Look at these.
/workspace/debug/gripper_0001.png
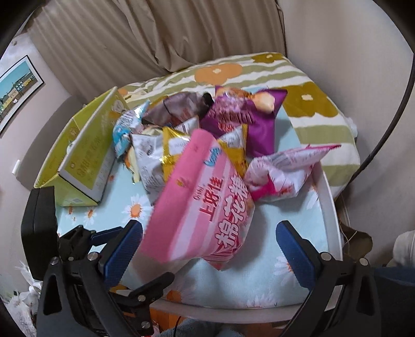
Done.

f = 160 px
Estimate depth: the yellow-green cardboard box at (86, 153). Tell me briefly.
Estimated at 25.6 centimeters.
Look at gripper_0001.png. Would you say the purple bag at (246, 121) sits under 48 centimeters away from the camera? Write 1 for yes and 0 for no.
1
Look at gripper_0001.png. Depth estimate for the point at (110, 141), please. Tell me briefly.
Maybe 32.8 centimeters.
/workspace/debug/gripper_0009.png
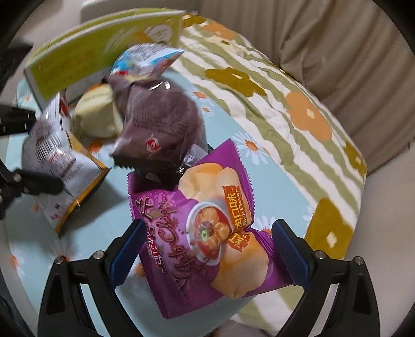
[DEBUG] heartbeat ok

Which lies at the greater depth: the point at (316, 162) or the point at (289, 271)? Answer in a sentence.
The point at (316, 162) is further.
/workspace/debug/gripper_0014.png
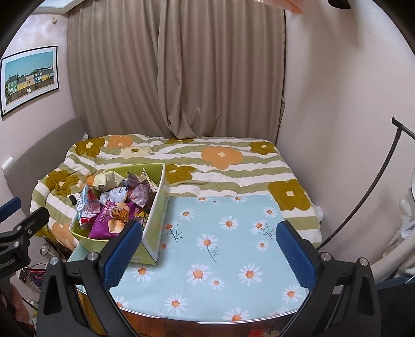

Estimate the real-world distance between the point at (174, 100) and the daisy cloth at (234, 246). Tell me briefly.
~122.1 centimeters
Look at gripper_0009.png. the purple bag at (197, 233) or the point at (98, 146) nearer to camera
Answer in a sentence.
Pretty sure it's the purple bag at (197, 233).
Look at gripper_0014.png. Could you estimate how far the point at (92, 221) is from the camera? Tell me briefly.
Maybe 34.6 centimeters.
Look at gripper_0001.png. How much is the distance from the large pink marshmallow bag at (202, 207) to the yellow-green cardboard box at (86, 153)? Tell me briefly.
About 29.7 centimeters, straight-line.
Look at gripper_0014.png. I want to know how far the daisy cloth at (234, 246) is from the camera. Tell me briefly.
42.4 centimeters or so.
